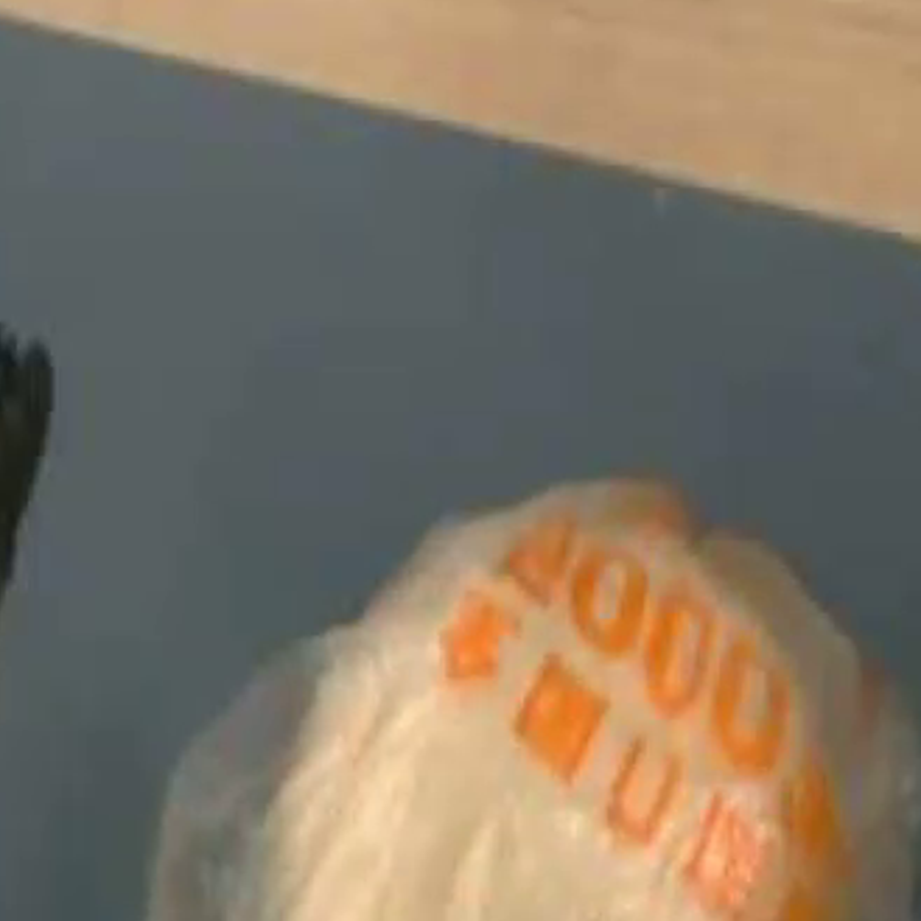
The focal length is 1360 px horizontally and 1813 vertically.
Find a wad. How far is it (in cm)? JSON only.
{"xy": [555, 880], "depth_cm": 14.1}
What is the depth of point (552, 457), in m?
0.232
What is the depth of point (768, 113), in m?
0.265
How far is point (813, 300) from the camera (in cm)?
24.0
